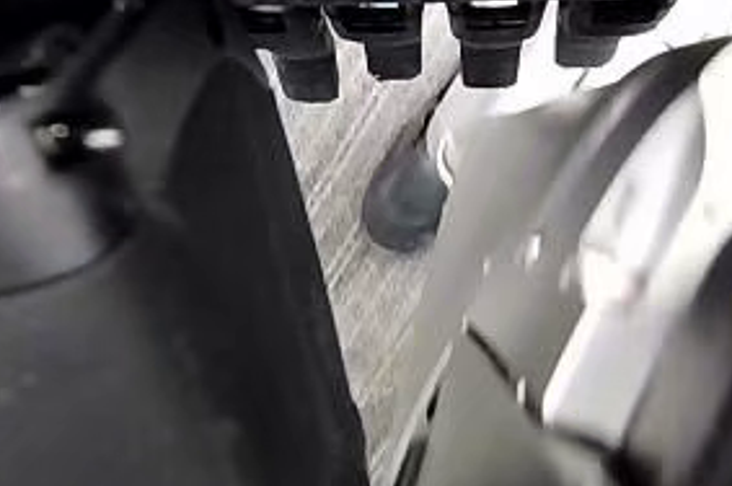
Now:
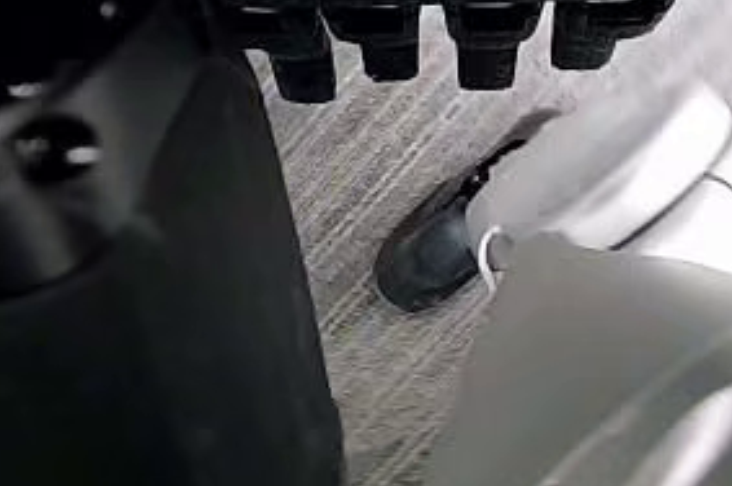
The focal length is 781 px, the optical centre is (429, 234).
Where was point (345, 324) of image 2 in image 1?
[344, 278]
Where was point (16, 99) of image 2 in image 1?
on the gripper
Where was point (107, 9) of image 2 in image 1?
on the gripper
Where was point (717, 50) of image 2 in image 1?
out of view
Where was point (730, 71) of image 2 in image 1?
out of view
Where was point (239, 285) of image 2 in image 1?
on the gripper
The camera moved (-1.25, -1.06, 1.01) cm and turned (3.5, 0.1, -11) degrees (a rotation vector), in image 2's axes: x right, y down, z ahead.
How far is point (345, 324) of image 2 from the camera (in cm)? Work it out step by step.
In image 1: (344, 278)
Lens distortion: small
With the camera's turn undone = (344, 278) rotated by (-3.5, -0.1, 11) degrees = (331, 309)
Parallax in y = 309 - 324 = -15 px
Pixels from centre = 309 - 234 = 75 px
Depth = (focal length × move down - pixels from centre × move ahead) / parallax = (781 × (-1.06) - 75 × 1.01) / (-15) = (-827.86 - 75.75) / (-15) = -903.61 / (-15) = 60.2 cm
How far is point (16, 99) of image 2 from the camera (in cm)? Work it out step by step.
In image 1: it moves with the camera, so can't triangulate
Depth by eye ≈ 4.7 cm
